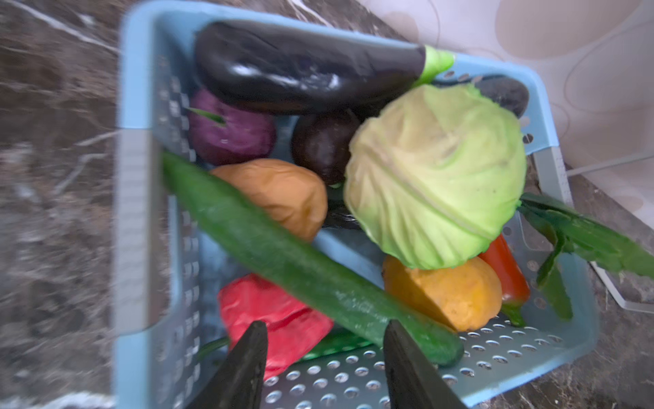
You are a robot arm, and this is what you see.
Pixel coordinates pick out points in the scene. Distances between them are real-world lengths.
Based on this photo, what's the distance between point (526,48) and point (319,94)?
274 millimetres
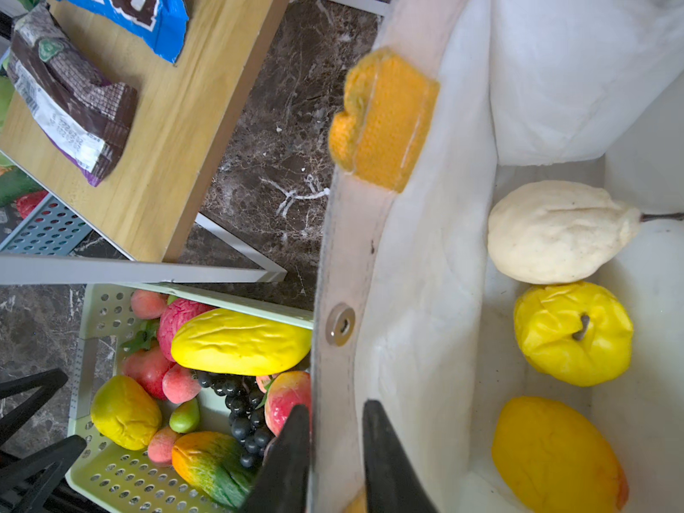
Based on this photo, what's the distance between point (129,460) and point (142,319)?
152 millimetres
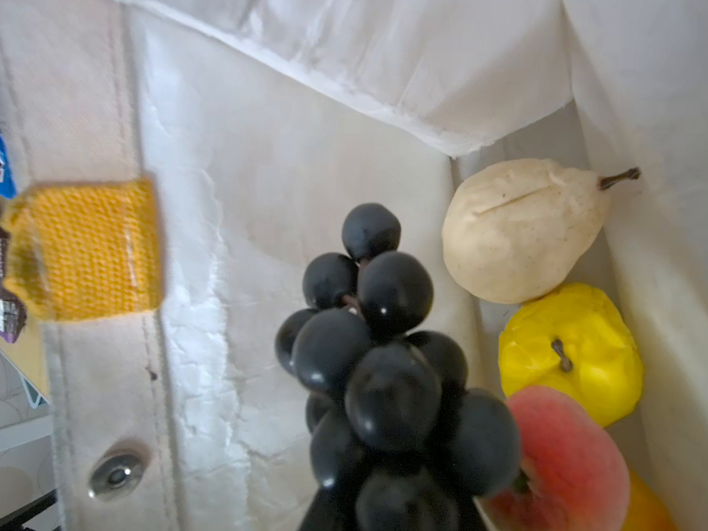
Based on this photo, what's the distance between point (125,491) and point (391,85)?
157 millimetres
